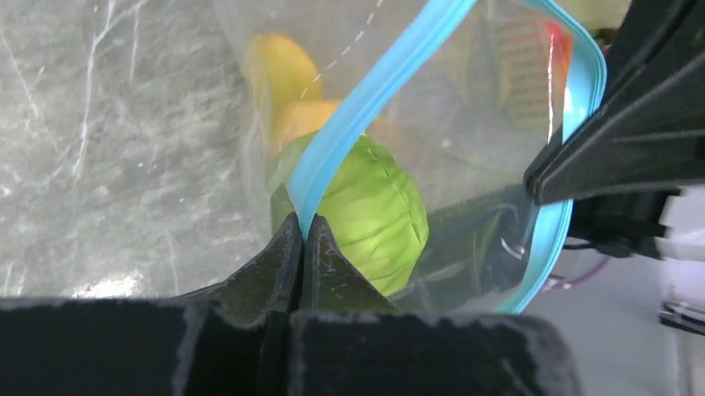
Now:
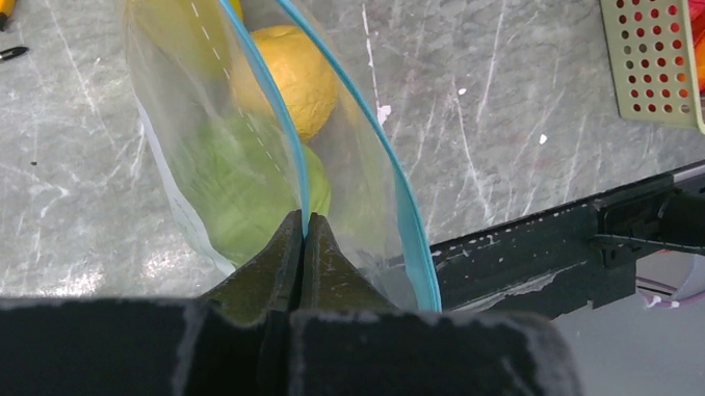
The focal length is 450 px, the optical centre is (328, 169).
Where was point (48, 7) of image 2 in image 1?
out of view
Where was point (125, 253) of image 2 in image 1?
[66, 249]
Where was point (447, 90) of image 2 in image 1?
hidden
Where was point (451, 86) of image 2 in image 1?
hidden
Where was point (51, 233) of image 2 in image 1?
out of view
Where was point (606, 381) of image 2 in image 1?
hidden
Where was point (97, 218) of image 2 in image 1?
[38, 216]
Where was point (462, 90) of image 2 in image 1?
hidden
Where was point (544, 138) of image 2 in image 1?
[446, 143]
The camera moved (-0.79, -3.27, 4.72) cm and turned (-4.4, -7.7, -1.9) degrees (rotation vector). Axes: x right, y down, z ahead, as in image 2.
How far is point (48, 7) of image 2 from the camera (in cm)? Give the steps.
Match in image 1: out of view, so can't triangulate
Depth ≈ 28.9 cm
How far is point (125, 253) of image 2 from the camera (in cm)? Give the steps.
Match in image 1: (66, 249)
Lens distortion: small
Corrected for the turn = (66, 249) rotated by (4.4, 7.7, 1.9) degrees = (142, 203)
Shift in y = 203 - 253 = -50 px
Pixels from centre = 203 - 169 = 34 px
Depth = (focal length · move down - pixels from centre · move ahead) / shift = (450 · (-3.27) - 34 · 4.72) / (-50) = (-1471.5 - 160.48) / (-50) = -1631.98 / (-50) = 32.6 cm
